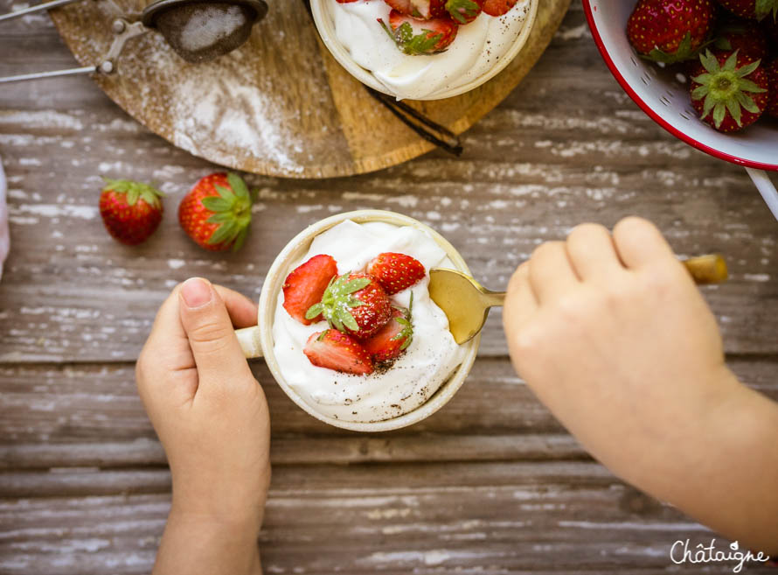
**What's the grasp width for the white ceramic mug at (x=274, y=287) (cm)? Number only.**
9.2

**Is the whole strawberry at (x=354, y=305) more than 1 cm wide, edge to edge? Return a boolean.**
true

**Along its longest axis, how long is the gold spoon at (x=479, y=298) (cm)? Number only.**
11.9

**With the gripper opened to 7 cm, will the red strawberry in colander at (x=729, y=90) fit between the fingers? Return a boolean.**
true

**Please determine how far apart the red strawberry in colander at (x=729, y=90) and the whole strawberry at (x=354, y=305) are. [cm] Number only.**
18.4

